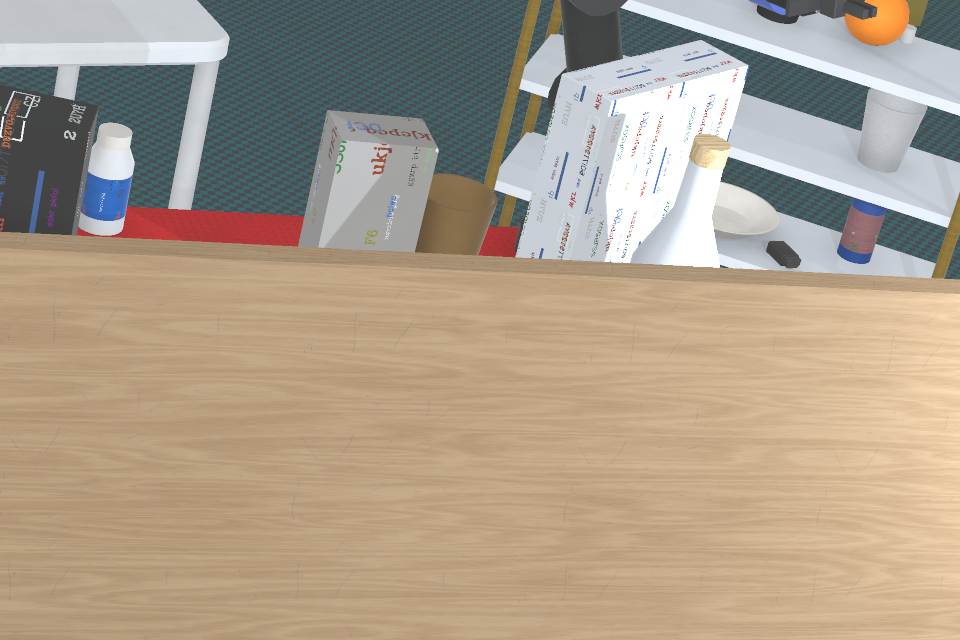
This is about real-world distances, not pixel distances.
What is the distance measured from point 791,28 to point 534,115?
411 mm

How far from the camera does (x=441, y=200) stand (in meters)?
2.606

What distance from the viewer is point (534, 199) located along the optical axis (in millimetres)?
2425

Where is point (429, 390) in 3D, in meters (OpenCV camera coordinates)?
(-0.032, 0.044, 1.801)

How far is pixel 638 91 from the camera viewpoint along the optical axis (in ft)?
7.793

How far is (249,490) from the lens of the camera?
70.83 inches

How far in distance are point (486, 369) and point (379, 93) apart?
2.782 meters

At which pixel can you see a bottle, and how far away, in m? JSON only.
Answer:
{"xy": [108, 181], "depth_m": 2.559}

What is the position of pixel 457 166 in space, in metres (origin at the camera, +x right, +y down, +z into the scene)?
(-0.034, -0.234, 4.381)

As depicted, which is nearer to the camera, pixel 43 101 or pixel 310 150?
pixel 43 101

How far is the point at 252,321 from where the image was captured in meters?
1.735

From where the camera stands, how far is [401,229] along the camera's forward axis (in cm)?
253.4

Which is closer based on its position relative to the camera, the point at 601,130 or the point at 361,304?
the point at 361,304

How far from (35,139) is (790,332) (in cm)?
81.4

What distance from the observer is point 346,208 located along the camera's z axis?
98.78 inches

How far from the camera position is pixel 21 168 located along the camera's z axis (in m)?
2.430

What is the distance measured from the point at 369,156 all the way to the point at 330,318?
0.751 meters

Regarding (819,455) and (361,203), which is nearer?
(819,455)
